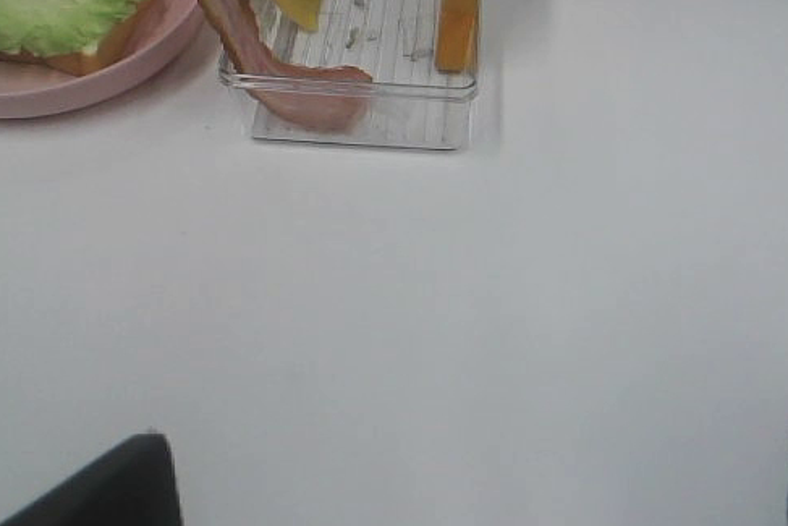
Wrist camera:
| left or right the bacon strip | Left |
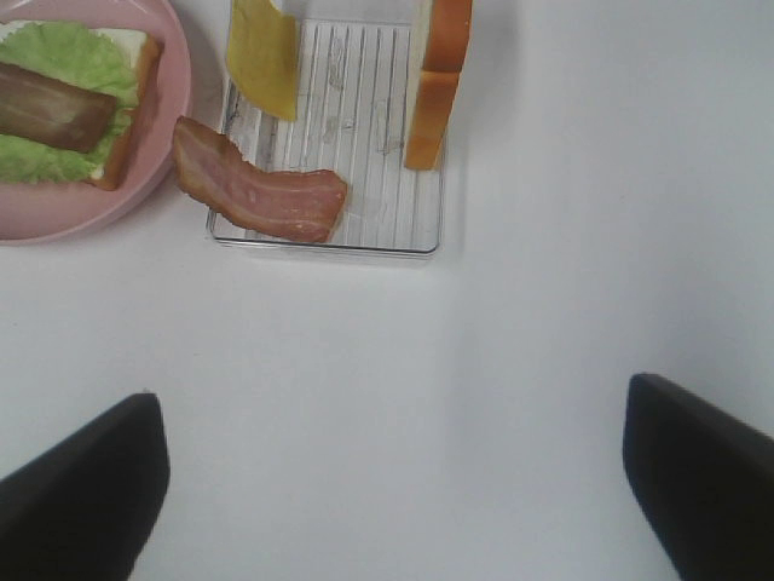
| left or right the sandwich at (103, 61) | Left |
